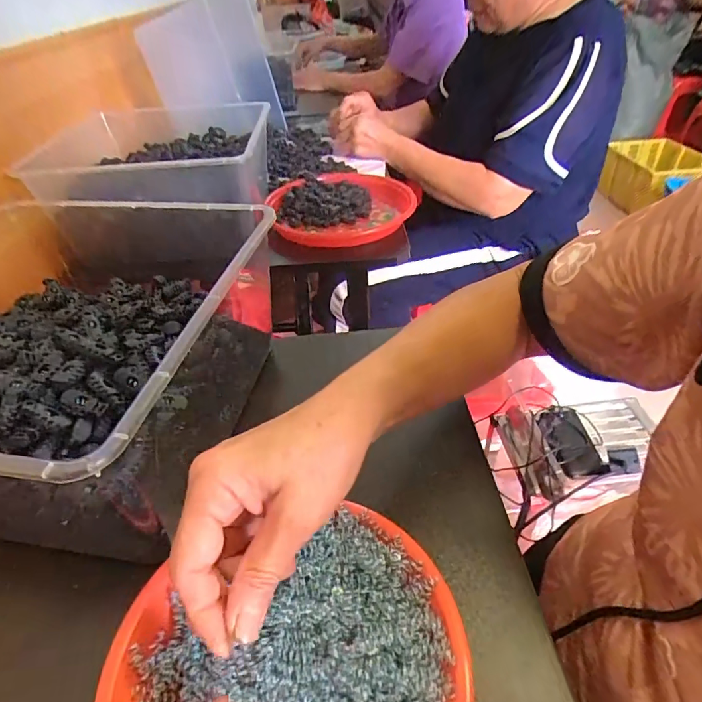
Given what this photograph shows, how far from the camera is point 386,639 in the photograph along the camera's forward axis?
252 millimetres

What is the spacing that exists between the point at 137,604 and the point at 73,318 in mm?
224

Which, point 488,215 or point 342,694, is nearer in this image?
point 342,694

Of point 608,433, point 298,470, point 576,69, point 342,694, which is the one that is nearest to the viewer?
point 298,470

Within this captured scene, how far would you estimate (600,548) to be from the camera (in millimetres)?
366

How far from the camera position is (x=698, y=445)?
0.804 feet

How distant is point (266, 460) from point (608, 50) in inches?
36.93

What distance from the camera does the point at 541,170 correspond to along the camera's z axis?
84.3cm

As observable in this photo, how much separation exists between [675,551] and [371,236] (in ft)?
1.747

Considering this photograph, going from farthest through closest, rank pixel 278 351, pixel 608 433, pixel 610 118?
pixel 608 433 → pixel 610 118 → pixel 278 351

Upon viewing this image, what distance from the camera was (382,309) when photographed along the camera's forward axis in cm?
101.7

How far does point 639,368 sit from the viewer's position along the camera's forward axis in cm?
31.0

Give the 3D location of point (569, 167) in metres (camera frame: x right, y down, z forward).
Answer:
(0.409, -0.343, 0.856)

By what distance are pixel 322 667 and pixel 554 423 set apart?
77.0cm

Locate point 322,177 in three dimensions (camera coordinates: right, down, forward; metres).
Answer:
(-0.052, -0.318, 0.839)

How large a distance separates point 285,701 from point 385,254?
2.013 feet

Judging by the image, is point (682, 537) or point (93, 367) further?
point (93, 367)

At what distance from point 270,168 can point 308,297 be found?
328mm

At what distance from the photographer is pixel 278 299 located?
0.736m

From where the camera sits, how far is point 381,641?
25.2cm

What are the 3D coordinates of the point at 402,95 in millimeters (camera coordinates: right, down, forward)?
(138, -686, 1230)

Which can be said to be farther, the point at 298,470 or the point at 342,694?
the point at 342,694

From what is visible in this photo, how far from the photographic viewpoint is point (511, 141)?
0.820 m
